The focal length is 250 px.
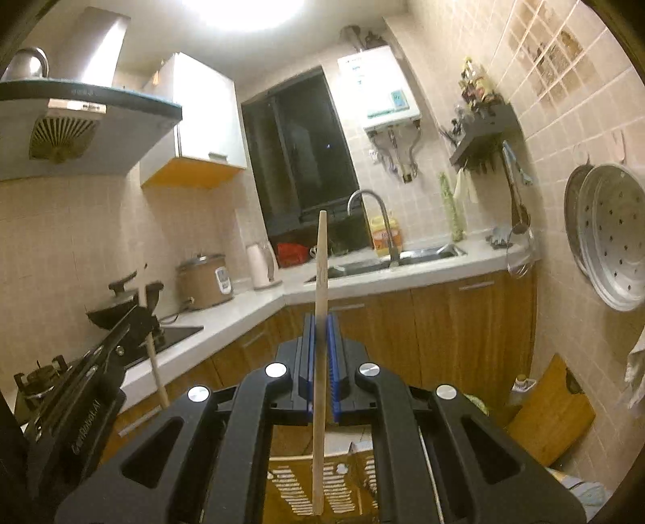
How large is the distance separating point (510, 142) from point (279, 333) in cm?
114.2

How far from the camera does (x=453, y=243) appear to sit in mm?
1183

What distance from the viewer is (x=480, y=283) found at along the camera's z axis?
75.1 centimetres

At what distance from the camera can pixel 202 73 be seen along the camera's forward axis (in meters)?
1.008

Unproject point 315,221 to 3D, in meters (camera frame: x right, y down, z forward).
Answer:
(-0.042, -0.267, 1.596)

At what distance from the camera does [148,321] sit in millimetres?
122

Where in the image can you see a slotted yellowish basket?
(290,475)

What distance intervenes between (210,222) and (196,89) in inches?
32.63

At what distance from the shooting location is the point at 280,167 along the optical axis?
1631 mm

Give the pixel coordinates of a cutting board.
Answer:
(552, 411)

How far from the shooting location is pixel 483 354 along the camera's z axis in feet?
2.590

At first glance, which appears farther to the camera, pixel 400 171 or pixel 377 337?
pixel 400 171

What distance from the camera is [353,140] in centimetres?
136.6

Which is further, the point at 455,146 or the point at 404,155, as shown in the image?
the point at 404,155

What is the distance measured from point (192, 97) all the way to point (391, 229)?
4.223 ft

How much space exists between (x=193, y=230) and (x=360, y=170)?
3.447 ft

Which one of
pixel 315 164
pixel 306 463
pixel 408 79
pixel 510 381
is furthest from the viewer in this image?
pixel 315 164

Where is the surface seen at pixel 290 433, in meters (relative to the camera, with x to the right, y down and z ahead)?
(-0.130, 0.725, 0.866)

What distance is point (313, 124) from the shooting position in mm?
1480
